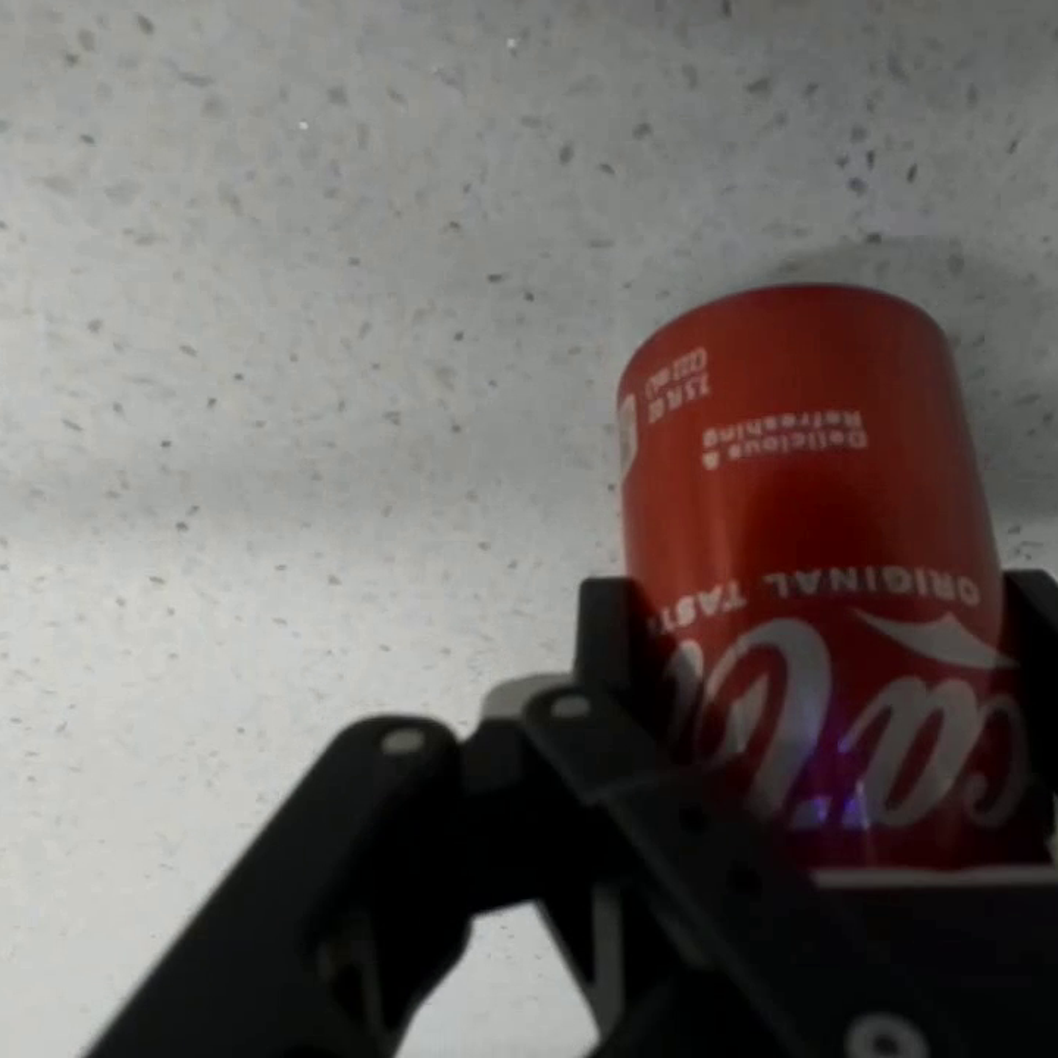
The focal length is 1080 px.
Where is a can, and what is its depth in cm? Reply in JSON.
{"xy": [800, 456], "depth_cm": 15.0}
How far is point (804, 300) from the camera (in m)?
0.16
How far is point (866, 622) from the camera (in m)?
0.14
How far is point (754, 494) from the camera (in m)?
0.15
